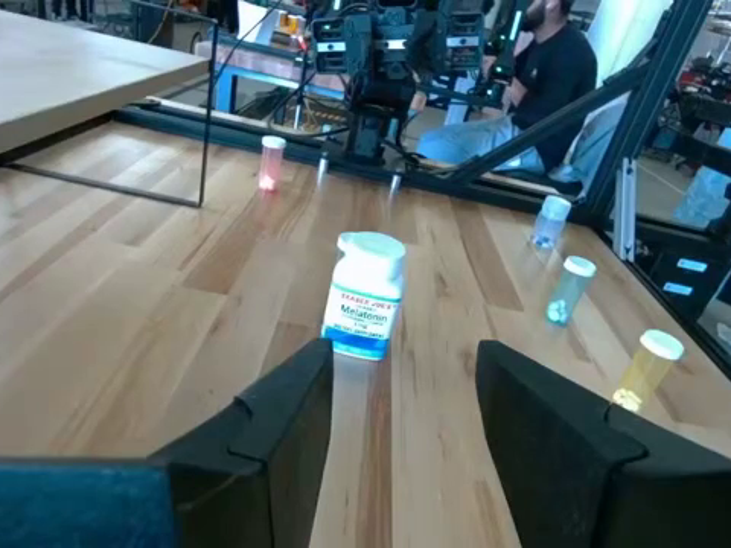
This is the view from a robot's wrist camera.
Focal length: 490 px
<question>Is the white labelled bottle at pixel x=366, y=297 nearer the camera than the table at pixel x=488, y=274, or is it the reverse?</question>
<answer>The white labelled bottle.</answer>
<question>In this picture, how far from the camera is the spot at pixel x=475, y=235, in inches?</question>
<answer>Around 24.5 in.</answer>
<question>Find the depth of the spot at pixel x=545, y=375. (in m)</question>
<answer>Around 0.086 m.</answer>
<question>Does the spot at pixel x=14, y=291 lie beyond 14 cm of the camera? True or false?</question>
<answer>True.</answer>
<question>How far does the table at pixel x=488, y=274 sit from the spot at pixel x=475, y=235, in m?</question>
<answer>Around 0.105 m.</answer>
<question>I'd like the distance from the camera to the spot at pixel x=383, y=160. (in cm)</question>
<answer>Around 72.6 cm.</answer>
